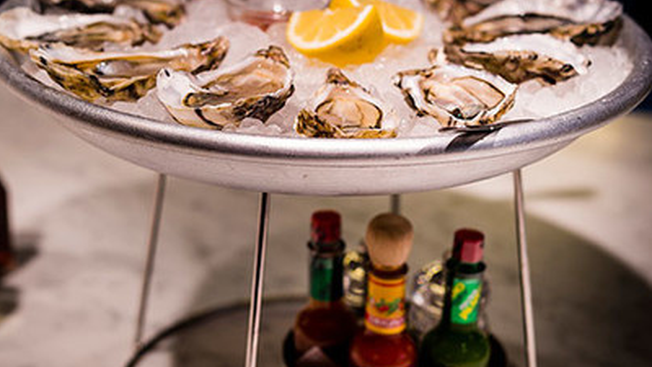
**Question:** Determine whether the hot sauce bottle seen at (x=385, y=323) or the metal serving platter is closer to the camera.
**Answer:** the metal serving platter

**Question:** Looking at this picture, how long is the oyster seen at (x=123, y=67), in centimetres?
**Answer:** 10 cm

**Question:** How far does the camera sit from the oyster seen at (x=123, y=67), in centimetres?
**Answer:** 88 cm

